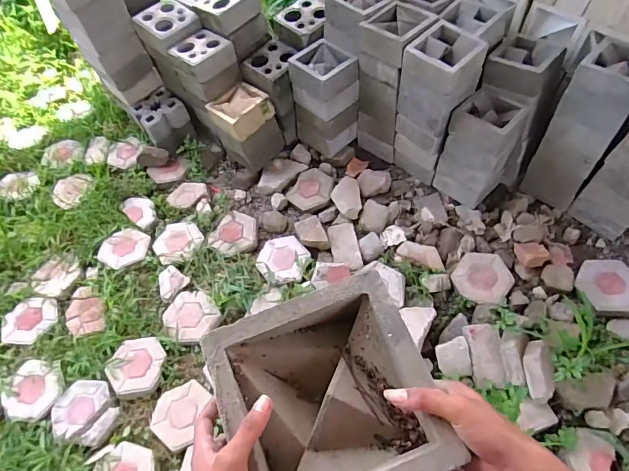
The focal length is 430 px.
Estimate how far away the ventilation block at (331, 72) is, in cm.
170.3
